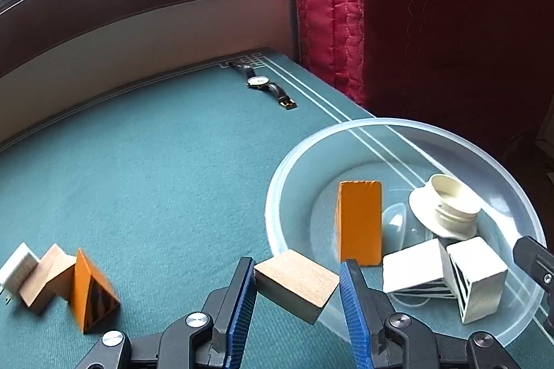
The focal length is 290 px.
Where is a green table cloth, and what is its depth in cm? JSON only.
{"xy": [157, 178], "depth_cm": 25.6}
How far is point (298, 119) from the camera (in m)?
0.328
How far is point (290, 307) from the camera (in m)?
0.110
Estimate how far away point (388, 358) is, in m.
0.068
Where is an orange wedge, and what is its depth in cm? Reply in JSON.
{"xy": [359, 223], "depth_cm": 19.4}
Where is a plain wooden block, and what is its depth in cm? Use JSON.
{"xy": [292, 292], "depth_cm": 10.5}
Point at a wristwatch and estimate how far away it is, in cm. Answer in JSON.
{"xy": [266, 85], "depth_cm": 37.7}
